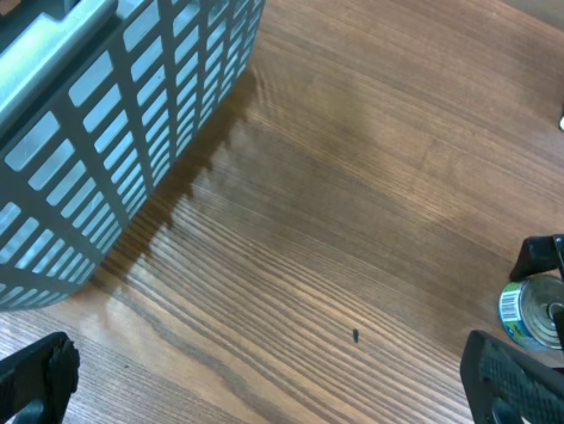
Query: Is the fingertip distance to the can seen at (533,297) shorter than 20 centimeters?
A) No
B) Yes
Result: A) No
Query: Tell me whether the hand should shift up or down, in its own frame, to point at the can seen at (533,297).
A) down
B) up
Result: A) down
